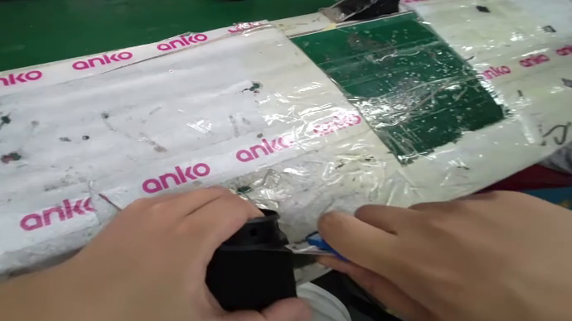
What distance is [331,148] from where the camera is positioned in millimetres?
308

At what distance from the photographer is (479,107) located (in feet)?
1.362

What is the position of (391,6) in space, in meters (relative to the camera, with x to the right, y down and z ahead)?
(0.149, -0.284, 0.365)

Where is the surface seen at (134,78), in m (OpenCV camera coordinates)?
(-0.150, -0.107, 0.220)

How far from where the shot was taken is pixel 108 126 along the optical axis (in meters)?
0.206

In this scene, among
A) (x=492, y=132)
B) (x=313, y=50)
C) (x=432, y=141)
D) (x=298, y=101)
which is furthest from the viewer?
(x=492, y=132)

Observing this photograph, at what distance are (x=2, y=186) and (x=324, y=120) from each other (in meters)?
0.321

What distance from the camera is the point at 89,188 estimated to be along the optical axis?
0.657 ft

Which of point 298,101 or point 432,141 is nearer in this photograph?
point 298,101

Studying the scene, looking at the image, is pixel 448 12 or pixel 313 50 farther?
pixel 448 12

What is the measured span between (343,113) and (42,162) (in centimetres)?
31.6

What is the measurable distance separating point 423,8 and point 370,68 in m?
0.202

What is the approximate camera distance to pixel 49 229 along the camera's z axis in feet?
0.614

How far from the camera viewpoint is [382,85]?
361mm

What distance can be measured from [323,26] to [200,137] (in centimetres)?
27.8

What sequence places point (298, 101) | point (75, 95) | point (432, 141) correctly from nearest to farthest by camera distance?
point (75, 95) < point (298, 101) < point (432, 141)

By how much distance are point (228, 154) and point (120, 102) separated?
5.04 inches

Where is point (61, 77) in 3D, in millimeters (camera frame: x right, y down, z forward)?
(-218, -103, 192)

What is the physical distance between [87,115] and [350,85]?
1.004ft

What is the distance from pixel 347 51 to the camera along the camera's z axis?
351 millimetres

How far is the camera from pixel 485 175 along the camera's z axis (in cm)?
37.7

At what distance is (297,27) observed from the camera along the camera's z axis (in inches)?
12.98

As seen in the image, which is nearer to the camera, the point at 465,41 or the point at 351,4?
the point at 351,4
